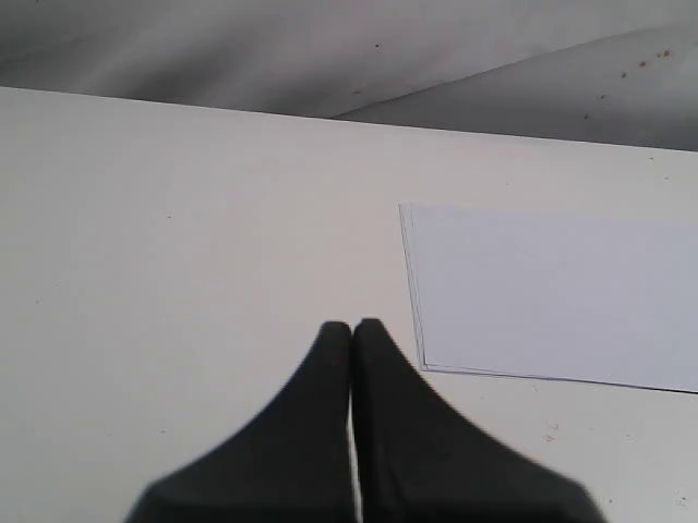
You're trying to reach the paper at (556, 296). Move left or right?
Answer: Right.
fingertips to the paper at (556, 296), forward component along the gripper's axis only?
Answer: 28 centimetres.
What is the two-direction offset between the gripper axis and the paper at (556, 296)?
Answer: Right: 16 centimetres, then down: 12 centimetres.
